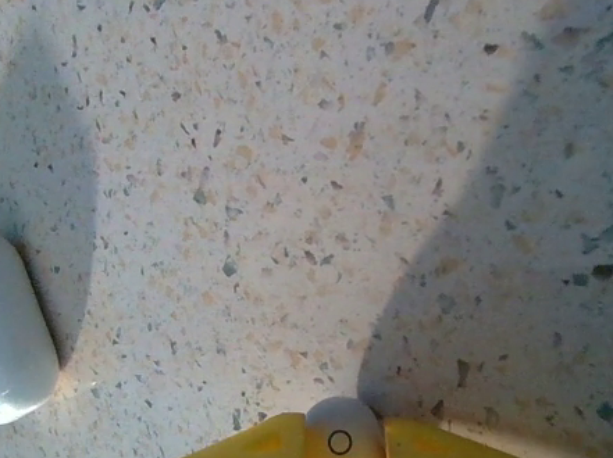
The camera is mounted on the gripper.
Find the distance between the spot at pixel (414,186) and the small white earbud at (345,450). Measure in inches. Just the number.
1.8

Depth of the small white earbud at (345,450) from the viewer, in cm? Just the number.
9.1

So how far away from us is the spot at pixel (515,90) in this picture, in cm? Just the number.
7.6

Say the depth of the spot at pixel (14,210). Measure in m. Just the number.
0.182

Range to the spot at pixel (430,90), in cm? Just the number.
8.4

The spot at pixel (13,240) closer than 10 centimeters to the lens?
No.

